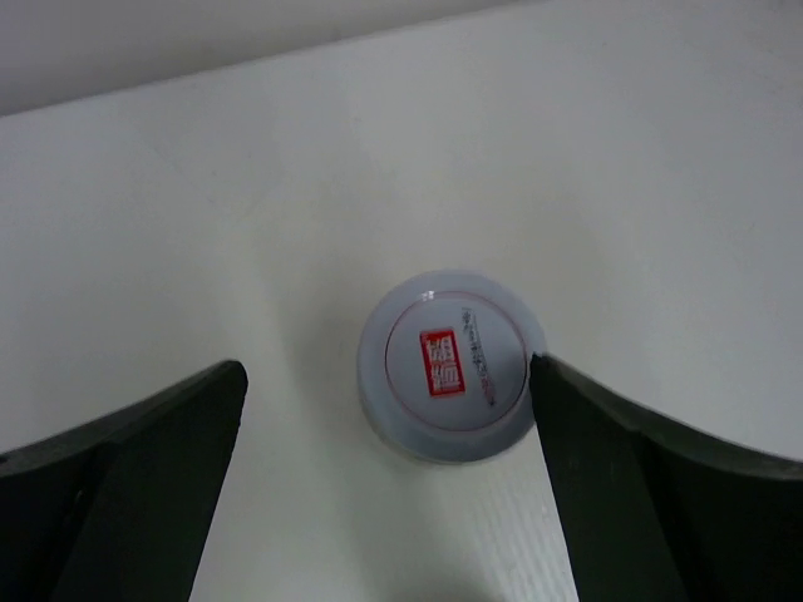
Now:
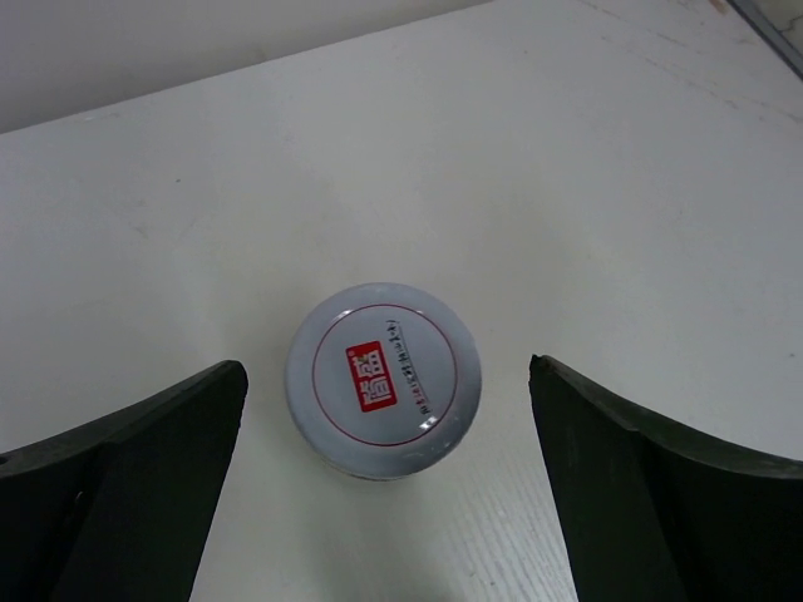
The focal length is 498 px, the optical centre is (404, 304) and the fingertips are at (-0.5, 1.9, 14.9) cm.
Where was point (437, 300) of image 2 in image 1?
[509, 290]
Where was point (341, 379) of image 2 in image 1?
[413, 363]
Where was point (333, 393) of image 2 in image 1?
[404, 376]
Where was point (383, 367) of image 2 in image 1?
[454, 354]
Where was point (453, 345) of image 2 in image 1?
[524, 337]
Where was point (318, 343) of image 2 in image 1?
[392, 325]
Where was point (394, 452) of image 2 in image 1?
[460, 438]
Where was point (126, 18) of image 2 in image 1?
out of view
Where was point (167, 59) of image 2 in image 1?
[245, 34]
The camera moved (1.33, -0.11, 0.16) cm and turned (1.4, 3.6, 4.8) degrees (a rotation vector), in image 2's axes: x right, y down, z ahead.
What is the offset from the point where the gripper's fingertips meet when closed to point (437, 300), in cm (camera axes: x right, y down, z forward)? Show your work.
Match in image 1: (509, 290)
Lens distortion: small
Without the rotation = (509, 290) rotated by (-1.4, -3.6, -4.8) degrees = (476, 295)
Disparity in x = 476 - 437 = 39 px
Pixels from centre = 476 - 404 = 72 px
Depth = (focal length * move right - pixels from centre * move ahead) / disparity = (498 * 1.33 - 72 * 0.16) / 39 = (662.34 - 11.52) / 39 = 650.82 / 39 = 16.7 cm
Right of the camera = (x - centre x) * depth / focal length = (437 - 404) * 16.7 / 498 = 1.1 cm
Down from the camera = (y - centre y) * depth / focal length = (300 - 304) * 16.7 / 498 = -0.1 cm
Offset = (right, down, depth) - fingertips = (1.1, -0.1, 16.7) - (-0.5, 1.9, 14.9) = (1.6, -2.0, 1.8) cm
Between the fingers? no
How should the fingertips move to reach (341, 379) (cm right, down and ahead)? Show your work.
Match in image 1: (413, 363)
Lens distortion: small
Without the rotation = (413, 363) rotated by (-1.4, -3.6, -4.8) degrees = (387, 376)
Disparity in x = 387 - 341 = 46 px
Pixels from centre = 387 - 404 = -17 px
Depth = (focal length * move right - pixels from centre * move ahead) / disparity = (498 * 1.33 - (-17) * 0.16) / 46 = (662.34 - (-2.72)) / 46 = 665.06 / 46 = 14.5 cm
Right of the camera = (x - centre x) * depth / focal length = (341 - 404) * 14.5 / 498 = -1.8 cm
Down from the camera = (y - centre y) * depth / focal length = (379 - 304) * 14.5 / 498 = 2.2 cm
Offset = (right, down, depth) - fingertips = (-1.8, 2.2, 14.5) - (-0.5, 1.9, 14.9) = (-1.3, 0.3, -0.4) cm
Between the fingers? yes
